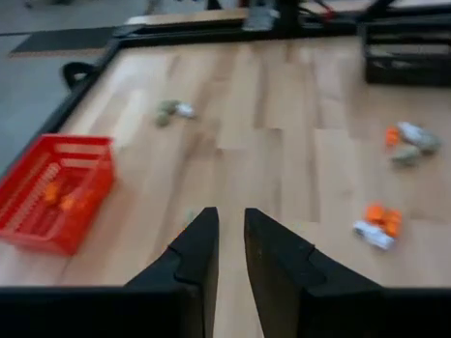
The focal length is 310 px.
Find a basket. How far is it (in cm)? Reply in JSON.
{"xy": [36, 212], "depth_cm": 39.6}
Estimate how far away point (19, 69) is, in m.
2.743
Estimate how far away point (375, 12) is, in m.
0.563
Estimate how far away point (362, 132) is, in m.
0.415
